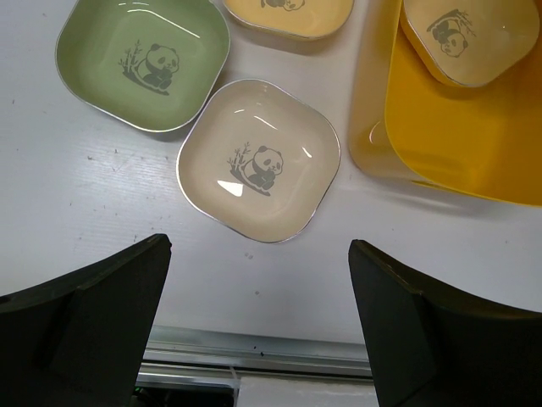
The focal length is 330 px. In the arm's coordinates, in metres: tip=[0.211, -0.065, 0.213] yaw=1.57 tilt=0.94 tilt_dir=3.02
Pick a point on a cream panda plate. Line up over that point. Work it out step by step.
Cream panda plate: pixel (258, 161)
Spot straight below the gripper: (234, 230)
Error right in the image ≈ 0.025 m
Error up in the image ≈ 0.073 m
Image right, in the arm's axes = (cos(yaw), sin(yaw)) = (cos(1.57), sin(1.57)) = (0.001, 1.000)
Image up, in the arm's axes = (-sin(yaw), cos(yaw)) = (-1.000, 0.001)
Move = error right · image right + error up · image up = 0.025 · (0.001, 1.000) + 0.073 · (-1.000, 0.001) = (-0.073, 0.025) m
New position = tip + move = (0.211, -0.065) + (-0.073, 0.025) = (0.138, -0.040) m
Distance to move = √((-0.073)² + 0.025²) = 0.077 m
Lined up already (within 0.02 m)? 0.077 ≥ 0.02, so no
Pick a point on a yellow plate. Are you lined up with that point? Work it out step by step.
Yellow plate: pixel (307, 20)
Spot straight below the gripper: (234, 230)
Error right in the image ≈ 0.077 m
Error up in the image ≈ 0.230 m
Image right, in the arm's axes = (cos(yaw), sin(yaw)) = (cos(1.57), sin(1.57)) = (0.001, 1.000)
Image up, in the arm's axes = (-sin(yaw), cos(yaw)) = (-1.000, 0.001)
Move = error right · image right + error up · image up = 0.077 · (0.001, 1.000) + 0.230 · (-1.000, 0.001) = (-0.230, 0.077) m
New position = tip + move = (0.211, -0.065) + (-0.230, 0.077) = (-0.019, 0.012) m
Distance to move = √((-0.230)² + 0.077²) = 0.243 m
Lined up (within 0.02 m)? 0.243 ≥ 0.02, so no
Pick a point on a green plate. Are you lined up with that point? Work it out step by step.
Green plate: pixel (144, 61)
Spot straight below the gripper: (234, 230)
Error right in the image ≈ -0.095 m
Error up in the image ≈ 0.173 m
Image right, in the arm's axes = (cos(yaw), sin(yaw)) = (cos(1.57), sin(1.57)) = (0.001, 1.000)
Image up, in the arm's axes = (-sin(yaw), cos(yaw)) = (-1.000, 0.001)
Move = error right · image right + error up · image up = -0.095 · (0.001, 1.000) + 0.173 · (-1.000, 0.001) = (-0.173, -0.095) m
New position = tip + move = (0.211, -0.065) + (-0.173, -0.095) = (0.038, -0.160) m
Distance to move = √((-0.173)² + (-0.095)²) = 0.197 m
Lined up (within 0.02 m)? 0.197 ≥ 0.02, so no
